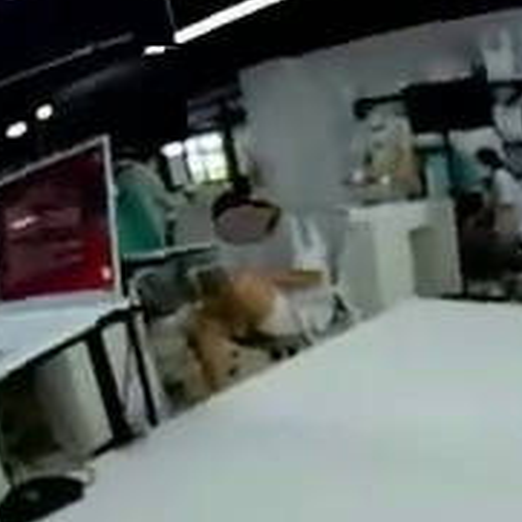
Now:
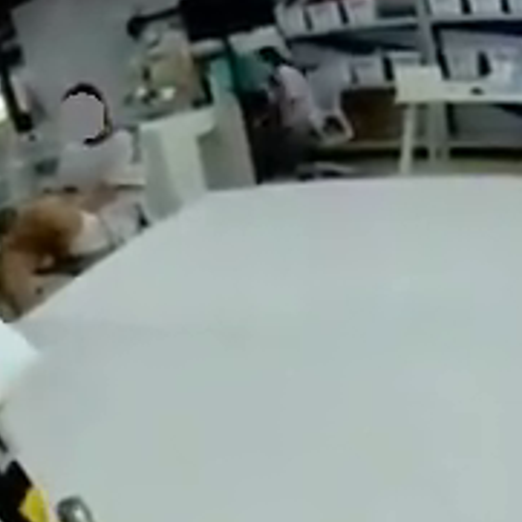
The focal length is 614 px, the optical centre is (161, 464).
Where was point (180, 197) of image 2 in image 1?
[383, 292]
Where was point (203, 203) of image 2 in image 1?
[399, 308]
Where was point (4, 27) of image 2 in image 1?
[231, 86]
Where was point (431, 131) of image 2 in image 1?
out of view
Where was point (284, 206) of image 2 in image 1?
[474, 325]
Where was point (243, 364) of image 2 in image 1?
[419, 491]
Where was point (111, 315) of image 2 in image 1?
[304, 412]
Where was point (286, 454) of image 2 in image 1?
out of view
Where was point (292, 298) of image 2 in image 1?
[477, 430]
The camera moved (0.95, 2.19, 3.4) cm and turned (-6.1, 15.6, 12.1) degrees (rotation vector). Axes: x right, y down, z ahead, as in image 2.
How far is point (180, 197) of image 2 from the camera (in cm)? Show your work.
In image 1: (383, 292)
Lens distortion: too large to triangulate
Depth by eye ≈ 358.7 cm
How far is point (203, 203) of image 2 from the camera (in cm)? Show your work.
In image 1: (399, 308)
Lens distortion: too large to triangulate
Depth by eye ≈ 121.0 cm
